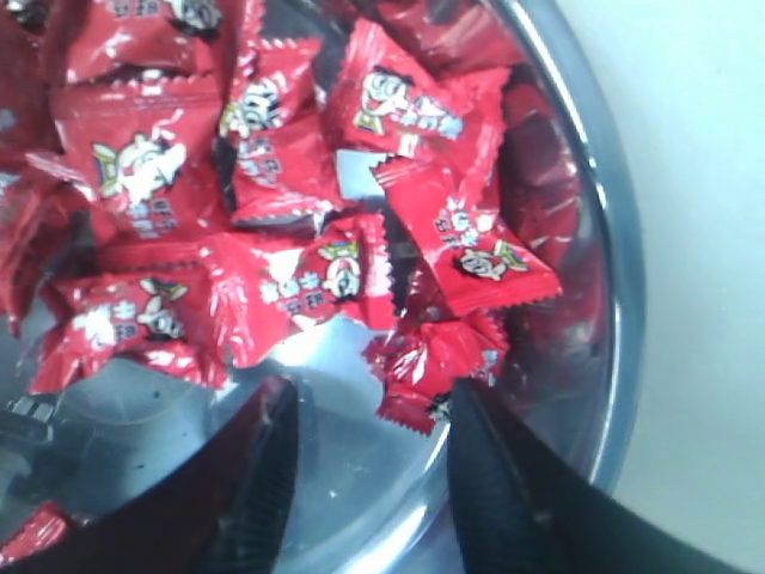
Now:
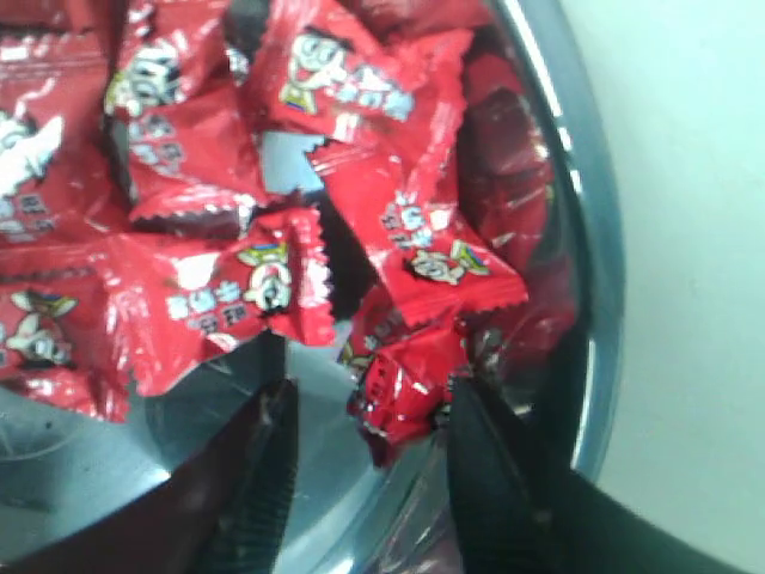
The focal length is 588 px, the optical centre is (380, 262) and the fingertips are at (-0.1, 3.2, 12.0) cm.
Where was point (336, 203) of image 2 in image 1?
[396, 210]
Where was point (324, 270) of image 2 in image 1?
[387, 265]
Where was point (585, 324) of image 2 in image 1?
[610, 318]
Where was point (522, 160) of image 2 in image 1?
[555, 174]
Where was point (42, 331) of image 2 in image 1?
[163, 311]
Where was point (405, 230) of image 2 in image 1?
[455, 231]
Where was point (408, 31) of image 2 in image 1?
[457, 68]
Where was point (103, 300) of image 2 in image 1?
[208, 287]
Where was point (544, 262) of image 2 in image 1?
[575, 262]
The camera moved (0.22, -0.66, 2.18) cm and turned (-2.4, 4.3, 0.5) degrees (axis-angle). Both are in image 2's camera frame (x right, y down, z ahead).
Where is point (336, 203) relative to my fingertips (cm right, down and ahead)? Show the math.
In image 1: (396, 210)
Lens distortion: small
Corrected for the turn = (396, 210) rotated by (2.4, -4.3, -0.5) degrees = (351, 185)
Shift in y = 185 − 203 = -18 px
Pixels from centre = 185 − 262 = -77 px
Depth = (focal length × move down − pixels from centre × move ahead) / shift = (588 × (-0.66) − (-77) × 2.18) / (-18) = (-388.08 − (-167.86)) / (-18) = -220.22 / (-18) = 12.2 cm
Right of the camera = (x − centre x) × depth / focal length = (336 − 380) × 12.2 / 588 = -0.9 cm
Down from the camera = (y − centre y) × depth / focal length = (203 − 262) × 12.2 / 588 = -1.2 cm
From the fingertips = (right, down, depth) − fingertips = (-0.9, -1.2, 12.2) − (-0.1, 3.2, 12.0) = (-0.8, -4.4, 0.2) cm
Between the fingers? no
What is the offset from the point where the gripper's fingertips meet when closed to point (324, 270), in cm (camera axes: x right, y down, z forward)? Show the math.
In image 1: (387, 265)
Lens distortion: small
Corrected for the turn = (387, 265) rotated by (2.4, -4.3, -0.5) degrees = (343, 240)
Shift in y = 240 − 270 = -30 px
Pixels from centre = 240 − 262 = -22 px
Depth = (focal length × move down − pixels from centre × move ahead) / shift = (588 × (-0.66) − (-22) × 2.18) / (-30) = (-388.08 − (-47.96)) / (-30) = -340.12 / (-30) = 11.3 cm
Right of the camera = (x − centre x) × depth / focal length = (324 − 380) × 11.3 / 588 = -1.1 cm
Down from the camera = (y − centre y) × depth / focal length = (270 − 262) × 11.3 / 588 = 0.2 cm
From the fingertips = (right, down, depth) − fingertips = (-1.1, 0.2, 11.3) − (-0.1, 3.2, 12.0) = (-1.0, -3.0, -0.7) cm
Between the fingers? no
